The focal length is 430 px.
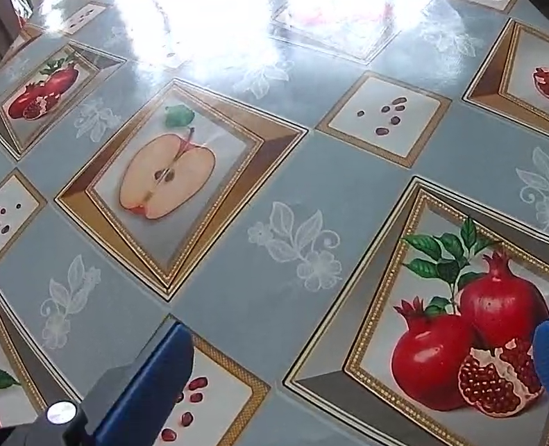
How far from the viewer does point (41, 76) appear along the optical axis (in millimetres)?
397

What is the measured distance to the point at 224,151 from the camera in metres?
0.275

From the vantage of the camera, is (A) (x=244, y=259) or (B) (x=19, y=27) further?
(B) (x=19, y=27)

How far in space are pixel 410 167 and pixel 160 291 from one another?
160 millimetres

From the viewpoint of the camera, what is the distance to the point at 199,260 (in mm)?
234

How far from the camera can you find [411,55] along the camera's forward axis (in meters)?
0.295

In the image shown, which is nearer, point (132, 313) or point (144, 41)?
point (132, 313)

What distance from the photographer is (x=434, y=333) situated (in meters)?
0.186

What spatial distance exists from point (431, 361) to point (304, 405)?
6.2cm

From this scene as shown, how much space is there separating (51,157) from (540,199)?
354mm

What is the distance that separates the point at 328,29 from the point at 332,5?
0.134 ft

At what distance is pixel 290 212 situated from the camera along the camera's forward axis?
9.44 inches

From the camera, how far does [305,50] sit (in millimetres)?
320

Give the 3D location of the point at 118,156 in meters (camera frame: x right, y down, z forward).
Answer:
(-0.115, -0.046, 0.294)

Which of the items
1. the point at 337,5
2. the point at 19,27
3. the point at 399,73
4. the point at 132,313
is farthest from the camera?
the point at 19,27

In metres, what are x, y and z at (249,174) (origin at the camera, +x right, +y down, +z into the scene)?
(-0.016, -0.029, 0.261)

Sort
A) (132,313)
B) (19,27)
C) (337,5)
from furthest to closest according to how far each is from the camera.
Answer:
(19,27)
(337,5)
(132,313)

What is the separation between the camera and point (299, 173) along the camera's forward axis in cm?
25.4

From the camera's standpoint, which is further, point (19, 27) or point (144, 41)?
point (19, 27)

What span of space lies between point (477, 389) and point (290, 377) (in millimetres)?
87

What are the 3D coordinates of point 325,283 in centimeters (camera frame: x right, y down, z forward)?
(2.5, 3.0, 21.3)

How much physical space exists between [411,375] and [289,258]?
0.286 ft

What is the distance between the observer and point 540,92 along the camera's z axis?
25.4cm
